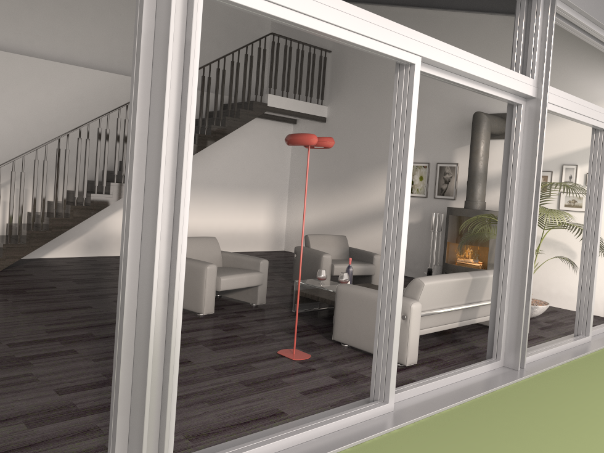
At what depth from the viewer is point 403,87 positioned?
3.33 metres

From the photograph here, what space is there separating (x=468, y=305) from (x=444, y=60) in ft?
7.88

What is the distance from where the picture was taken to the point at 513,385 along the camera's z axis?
4166 mm

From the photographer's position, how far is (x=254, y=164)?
35.8 ft

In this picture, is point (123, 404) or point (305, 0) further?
point (305, 0)

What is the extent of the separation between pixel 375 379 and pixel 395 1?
7.83 meters

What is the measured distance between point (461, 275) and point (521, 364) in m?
0.85

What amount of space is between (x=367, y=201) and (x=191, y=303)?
16.7ft

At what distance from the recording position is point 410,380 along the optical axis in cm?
410

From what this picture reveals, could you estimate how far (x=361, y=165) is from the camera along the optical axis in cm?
1006

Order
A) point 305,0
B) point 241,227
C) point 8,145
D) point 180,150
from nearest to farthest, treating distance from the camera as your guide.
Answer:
1. point 180,150
2. point 305,0
3. point 8,145
4. point 241,227

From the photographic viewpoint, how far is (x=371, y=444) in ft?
9.96

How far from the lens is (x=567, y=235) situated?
7343 mm

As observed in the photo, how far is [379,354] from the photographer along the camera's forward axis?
3469mm

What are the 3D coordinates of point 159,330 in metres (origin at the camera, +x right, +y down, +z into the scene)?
(-0.59, 0.43, 2.30)

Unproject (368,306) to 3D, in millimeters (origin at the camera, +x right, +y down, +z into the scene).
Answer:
(554, 664, 4603)

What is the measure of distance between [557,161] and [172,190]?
6590 mm

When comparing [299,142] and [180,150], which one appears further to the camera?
[299,142]

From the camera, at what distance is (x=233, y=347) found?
15.1ft

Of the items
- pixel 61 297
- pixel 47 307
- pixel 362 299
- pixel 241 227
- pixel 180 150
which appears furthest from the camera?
pixel 241 227

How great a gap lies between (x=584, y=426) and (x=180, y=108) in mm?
3126

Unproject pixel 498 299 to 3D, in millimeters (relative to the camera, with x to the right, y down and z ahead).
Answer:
(1616, 597, 4527)

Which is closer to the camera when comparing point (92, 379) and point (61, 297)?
point (92, 379)
